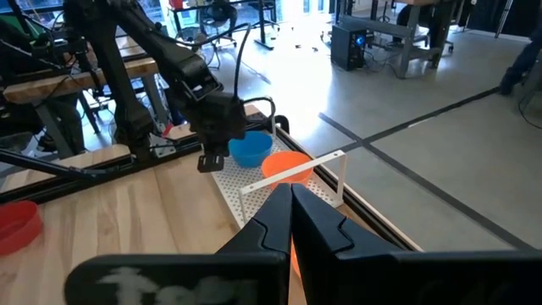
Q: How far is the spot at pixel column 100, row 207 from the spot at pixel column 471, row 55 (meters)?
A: That's roughly 4.732m.
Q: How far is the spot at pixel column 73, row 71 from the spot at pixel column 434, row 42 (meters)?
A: That's roughly 3.933m.
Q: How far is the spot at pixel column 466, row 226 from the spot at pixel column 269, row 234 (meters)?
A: That's roughly 1.885m.
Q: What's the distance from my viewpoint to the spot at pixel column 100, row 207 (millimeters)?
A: Approximately 636mm.
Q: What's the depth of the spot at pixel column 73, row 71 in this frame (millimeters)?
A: Approximately 1485mm.
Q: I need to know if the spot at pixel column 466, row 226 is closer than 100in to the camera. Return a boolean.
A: True
